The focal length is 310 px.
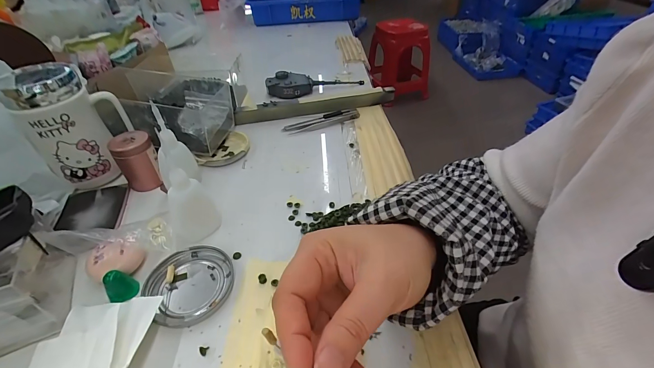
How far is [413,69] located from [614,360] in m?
2.298

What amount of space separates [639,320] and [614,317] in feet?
0.041

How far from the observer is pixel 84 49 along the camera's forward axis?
1.600 feet

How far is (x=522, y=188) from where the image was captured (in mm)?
287

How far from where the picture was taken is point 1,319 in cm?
23.1

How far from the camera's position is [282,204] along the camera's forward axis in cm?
36.9

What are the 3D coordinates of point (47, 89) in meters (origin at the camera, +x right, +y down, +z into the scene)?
(-0.301, -0.101, 0.333)

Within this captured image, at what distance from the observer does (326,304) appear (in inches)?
7.37

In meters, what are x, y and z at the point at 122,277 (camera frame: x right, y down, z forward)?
(-0.184, 0.084, 0.278)

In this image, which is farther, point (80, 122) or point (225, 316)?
point (80, 122)

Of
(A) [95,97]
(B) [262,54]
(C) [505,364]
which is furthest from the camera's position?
(B) [262,54]

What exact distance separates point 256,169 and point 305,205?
0.342ft

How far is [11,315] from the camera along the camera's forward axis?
0.761 ft

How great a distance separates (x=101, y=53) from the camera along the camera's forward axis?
0.499 m

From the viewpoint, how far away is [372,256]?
0.580ft

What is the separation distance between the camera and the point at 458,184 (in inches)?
11.93

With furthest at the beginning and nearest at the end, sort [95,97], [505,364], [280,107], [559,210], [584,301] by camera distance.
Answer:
[280,107] → [95,97] → [505,364] → [559,210] → [584,301]

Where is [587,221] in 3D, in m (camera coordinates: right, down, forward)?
(0.177, 0.025, 0.211)

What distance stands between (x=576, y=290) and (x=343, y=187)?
0.802ft

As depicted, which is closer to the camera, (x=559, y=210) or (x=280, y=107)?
(x=559, y=210)

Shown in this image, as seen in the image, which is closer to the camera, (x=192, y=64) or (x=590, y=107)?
(x=590, y=107)

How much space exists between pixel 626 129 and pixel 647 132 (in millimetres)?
10

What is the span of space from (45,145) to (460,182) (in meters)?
0.456
